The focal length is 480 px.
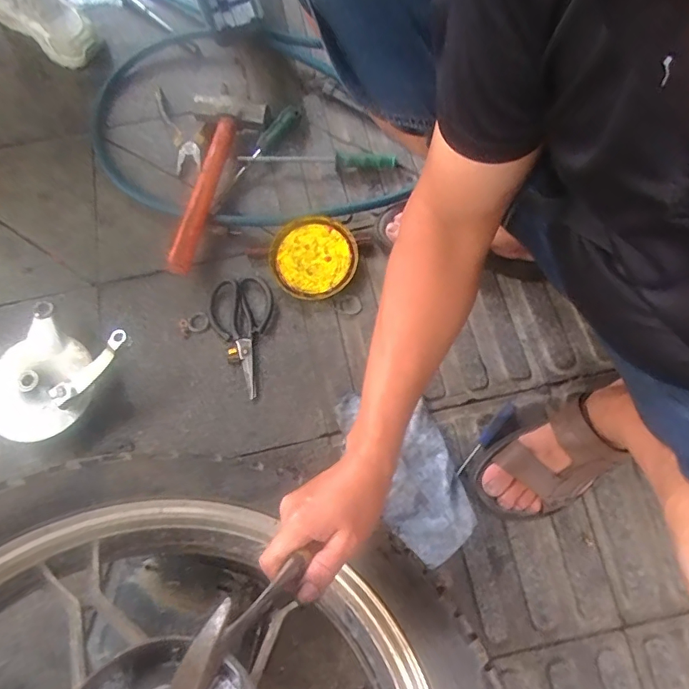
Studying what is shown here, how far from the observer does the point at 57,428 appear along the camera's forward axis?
62.0 cm

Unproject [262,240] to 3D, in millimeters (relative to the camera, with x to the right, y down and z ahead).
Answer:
(-128, -162, 750)

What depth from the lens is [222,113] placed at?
2.490ft

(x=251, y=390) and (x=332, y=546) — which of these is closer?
(x=332, y=546)

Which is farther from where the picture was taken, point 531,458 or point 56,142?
point 56,142

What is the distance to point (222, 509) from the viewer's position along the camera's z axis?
0.522 m

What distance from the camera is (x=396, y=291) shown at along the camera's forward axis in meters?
0.420

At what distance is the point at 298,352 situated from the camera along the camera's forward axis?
26.88 inches

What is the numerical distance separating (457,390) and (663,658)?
0.393 meters

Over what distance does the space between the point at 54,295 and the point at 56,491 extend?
1.197ft

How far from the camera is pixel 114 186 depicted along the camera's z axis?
77.3 centimetres

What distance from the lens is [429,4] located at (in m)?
0.335

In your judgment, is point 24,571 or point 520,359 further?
point 520,359

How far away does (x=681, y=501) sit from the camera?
0.334 meters

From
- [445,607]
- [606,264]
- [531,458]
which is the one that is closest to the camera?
[606,264]

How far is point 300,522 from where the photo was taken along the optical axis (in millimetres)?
396

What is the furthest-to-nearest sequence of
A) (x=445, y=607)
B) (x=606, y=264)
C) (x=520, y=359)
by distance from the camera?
(x=520, y=359) → (x=445, y=607) → (x=606, y=264)

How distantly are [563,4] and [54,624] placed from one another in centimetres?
77.8

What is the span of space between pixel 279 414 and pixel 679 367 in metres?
0.459

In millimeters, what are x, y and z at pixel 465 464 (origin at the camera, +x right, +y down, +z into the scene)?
(154, 153, 617)

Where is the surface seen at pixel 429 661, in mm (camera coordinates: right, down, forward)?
(75, 278, 425)

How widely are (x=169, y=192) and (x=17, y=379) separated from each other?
0.358m

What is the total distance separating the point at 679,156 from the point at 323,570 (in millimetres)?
360
